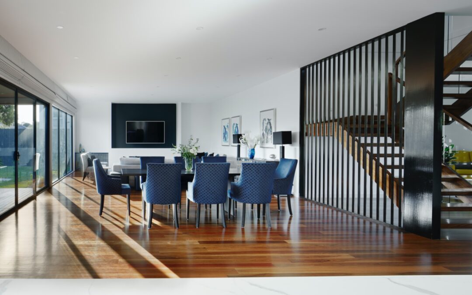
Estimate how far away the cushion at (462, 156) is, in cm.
518.0
